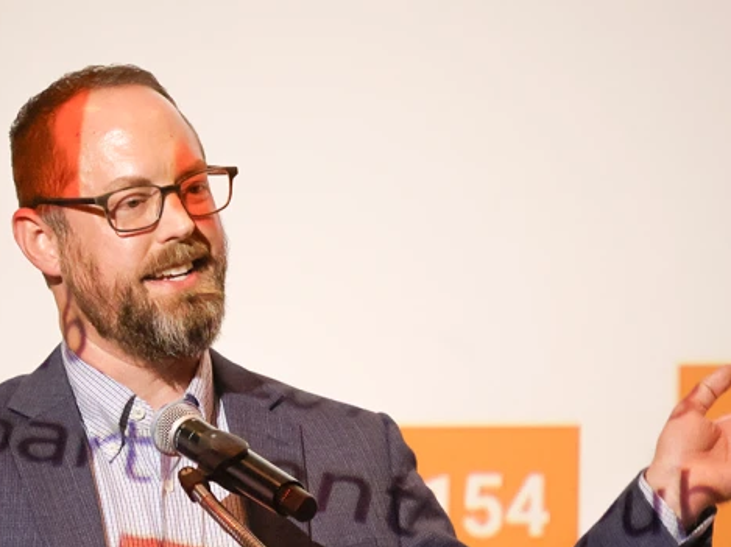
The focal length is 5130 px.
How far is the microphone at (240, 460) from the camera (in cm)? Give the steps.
Opposite edges: (157, 417), (314, 515)
True size parallel to the image plane ~ 16.5 cm
Size in pixels = sqrt((314 - 157)**2 + (515 - 417)**2) = 185 px
Distance = focal length * true size / size in pixels = 5130 * 16.5 / 185 = 457.5 cm
